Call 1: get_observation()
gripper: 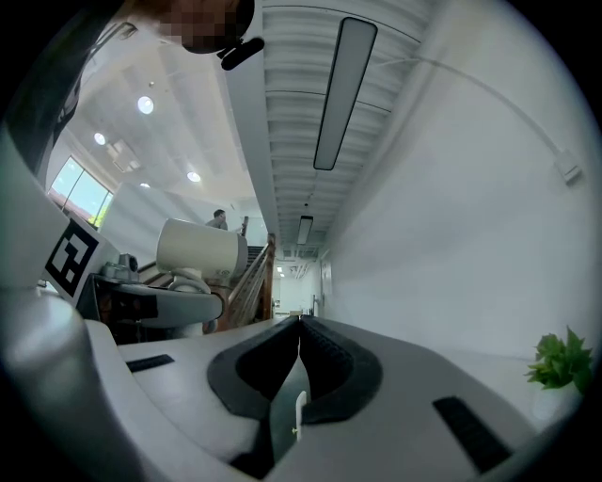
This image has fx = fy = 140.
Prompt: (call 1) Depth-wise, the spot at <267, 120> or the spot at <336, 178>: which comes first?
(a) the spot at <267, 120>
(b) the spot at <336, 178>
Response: a

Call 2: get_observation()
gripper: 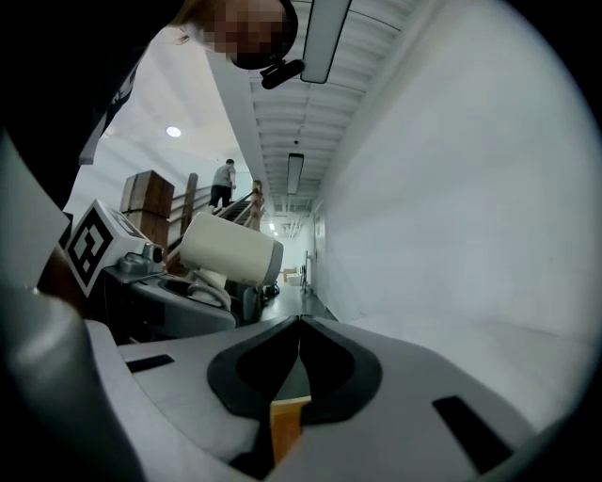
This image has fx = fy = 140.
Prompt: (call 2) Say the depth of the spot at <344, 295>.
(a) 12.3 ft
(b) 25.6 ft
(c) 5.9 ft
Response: c

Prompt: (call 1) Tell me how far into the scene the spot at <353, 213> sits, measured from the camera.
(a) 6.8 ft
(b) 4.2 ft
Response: a

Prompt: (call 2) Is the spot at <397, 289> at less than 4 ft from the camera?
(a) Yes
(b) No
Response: a

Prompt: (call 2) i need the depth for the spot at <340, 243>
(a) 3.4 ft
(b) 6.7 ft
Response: b

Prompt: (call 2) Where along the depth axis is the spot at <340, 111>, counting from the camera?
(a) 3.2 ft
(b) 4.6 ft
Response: b

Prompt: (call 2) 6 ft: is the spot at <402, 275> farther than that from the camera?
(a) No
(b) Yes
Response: a

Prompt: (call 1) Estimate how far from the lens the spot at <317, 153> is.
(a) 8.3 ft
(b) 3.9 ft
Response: b

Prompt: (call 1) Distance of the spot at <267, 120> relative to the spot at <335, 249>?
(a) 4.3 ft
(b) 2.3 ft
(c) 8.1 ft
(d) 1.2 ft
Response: c

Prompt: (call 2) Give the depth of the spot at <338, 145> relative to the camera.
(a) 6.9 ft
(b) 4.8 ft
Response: a

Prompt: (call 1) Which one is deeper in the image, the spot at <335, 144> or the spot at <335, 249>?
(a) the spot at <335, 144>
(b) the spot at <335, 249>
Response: b

